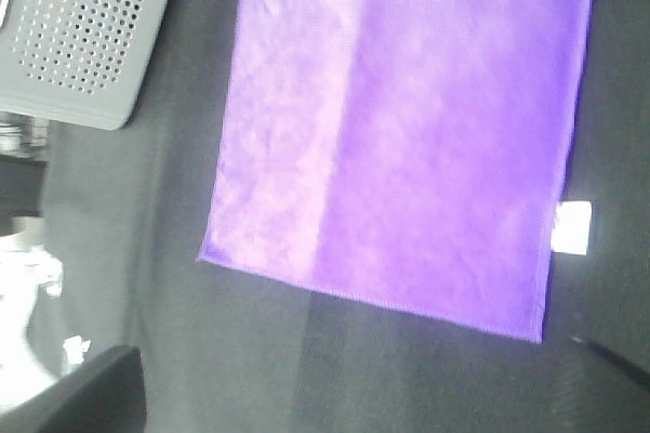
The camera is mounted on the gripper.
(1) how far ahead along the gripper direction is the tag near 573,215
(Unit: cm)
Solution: ~15.4 centimetres
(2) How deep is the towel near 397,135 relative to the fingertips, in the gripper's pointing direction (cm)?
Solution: ~24.0 centimetres
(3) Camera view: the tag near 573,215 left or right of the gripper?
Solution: Right
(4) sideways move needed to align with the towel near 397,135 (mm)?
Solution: Right: 37 millimetres
